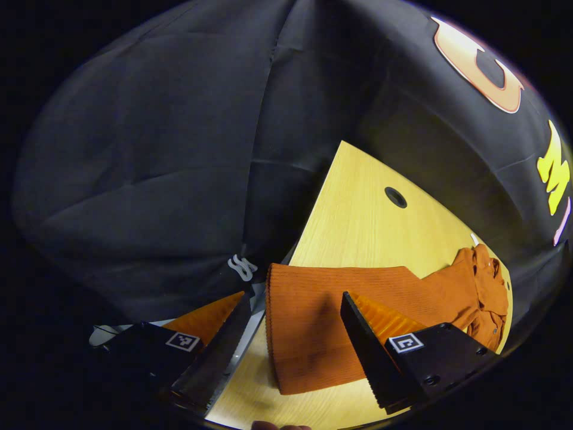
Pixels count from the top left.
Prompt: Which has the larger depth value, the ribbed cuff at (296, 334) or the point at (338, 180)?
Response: point at (338, 180)

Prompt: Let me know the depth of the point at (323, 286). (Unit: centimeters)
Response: 13.8

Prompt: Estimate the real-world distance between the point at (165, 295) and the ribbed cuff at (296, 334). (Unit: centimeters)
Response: 61.3

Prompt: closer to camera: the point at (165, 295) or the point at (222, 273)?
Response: point at (165, 295)

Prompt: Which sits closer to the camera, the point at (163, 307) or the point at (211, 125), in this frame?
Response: point at (211, 125)

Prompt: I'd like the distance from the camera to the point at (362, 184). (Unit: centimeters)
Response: 28.1

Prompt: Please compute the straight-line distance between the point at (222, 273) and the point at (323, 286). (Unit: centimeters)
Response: 61.7

